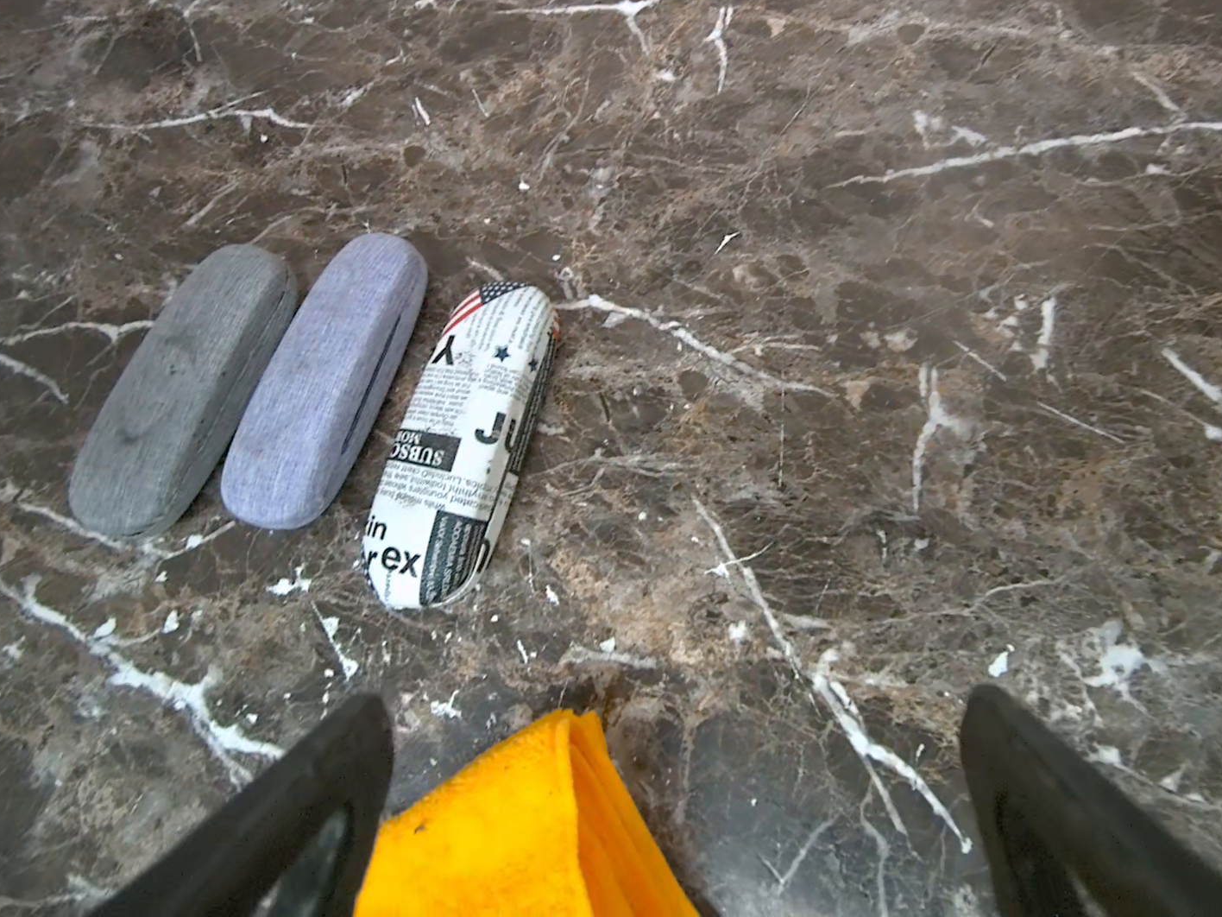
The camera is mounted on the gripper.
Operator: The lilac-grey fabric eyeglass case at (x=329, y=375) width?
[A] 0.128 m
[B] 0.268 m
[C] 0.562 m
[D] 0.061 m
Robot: [D] 0.061 m
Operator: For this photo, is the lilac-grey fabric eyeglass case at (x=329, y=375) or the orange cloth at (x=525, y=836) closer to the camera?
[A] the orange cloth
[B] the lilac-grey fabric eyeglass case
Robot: [A] the orange cloth
